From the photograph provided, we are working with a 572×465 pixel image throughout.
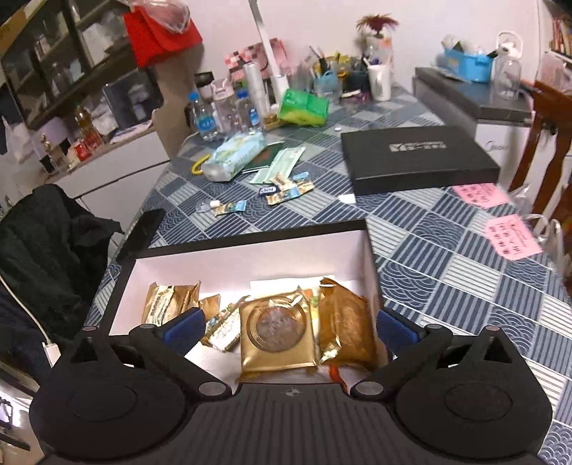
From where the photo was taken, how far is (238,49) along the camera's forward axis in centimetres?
92.3

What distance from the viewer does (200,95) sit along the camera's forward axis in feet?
2.42

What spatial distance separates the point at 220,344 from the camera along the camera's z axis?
286 mm

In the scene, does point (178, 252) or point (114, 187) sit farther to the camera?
point (114, 187)

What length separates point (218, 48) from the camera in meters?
0.91

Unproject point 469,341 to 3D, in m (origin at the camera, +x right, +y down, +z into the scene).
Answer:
(0.063, 0.033, 0.075)

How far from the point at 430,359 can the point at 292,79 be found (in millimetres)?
1091

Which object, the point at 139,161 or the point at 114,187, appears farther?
the point at 114,187

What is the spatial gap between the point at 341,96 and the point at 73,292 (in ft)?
3.37

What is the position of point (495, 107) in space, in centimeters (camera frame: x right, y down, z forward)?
(61.0, -41.9, 54.7)

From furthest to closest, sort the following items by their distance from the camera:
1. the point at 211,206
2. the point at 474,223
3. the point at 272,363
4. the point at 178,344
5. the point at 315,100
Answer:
the point at 315,100 → the point at 211,206 → the point at 474,223 → the point at 272,363 → the point at 178,344

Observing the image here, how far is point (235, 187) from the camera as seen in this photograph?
23.00 inches

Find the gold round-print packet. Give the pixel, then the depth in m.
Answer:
(277, 332), 0.242 m

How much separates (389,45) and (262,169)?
2.584 feet

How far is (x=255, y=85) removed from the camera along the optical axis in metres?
0.73

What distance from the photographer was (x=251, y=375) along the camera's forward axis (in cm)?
22.1

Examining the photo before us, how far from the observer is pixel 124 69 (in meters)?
0.87

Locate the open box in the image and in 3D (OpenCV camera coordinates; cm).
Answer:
(250,239), at (-4.8, -0.8, 30.4)

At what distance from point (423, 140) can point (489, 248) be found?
0.29 meters
